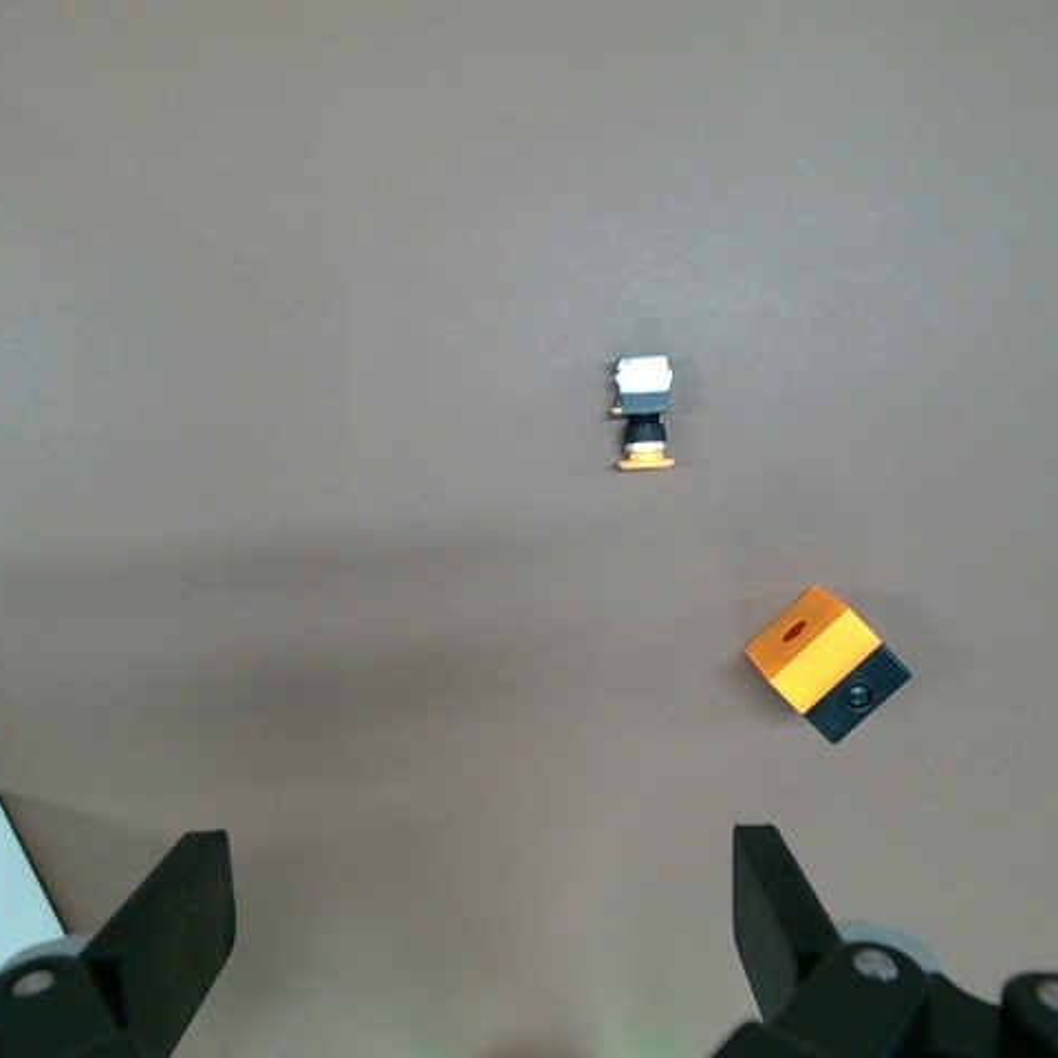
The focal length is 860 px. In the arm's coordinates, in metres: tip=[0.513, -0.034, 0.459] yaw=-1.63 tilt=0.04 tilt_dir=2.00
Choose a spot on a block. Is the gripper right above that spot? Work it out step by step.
Block: pixel (825, 664)
Where the gripper would land: (542, 527)
Offset right in the picture: about 0.187 m
Offset up in the picture: about -0.082 m
Picture right, in the arm's axes = (cos(yaw), sin(yaw)) = (cos(-1.63), sin(-1.63)) = (-0.059, -0.998)
Picture up, in the arm's axes = (-sin(yaw), cos(yaw)) = (0.998, -0.059)
Move = offset right * picture right + offset up * picture up = 0.187 * (-0.059, -0.998) + (-0.082) * (0.998, -0.059) = (-0.093, -0.182) m
Goal = tip + move = (0.513, -0.034) + (-0.093, -0.182) = (0.420, -0.216) m
Length of the move = sqrt((-0.093)^2 + (-0.182)^2) = 0.204 m
Lined up (within 0.02 m)? 0.204 >= 0.02, so no
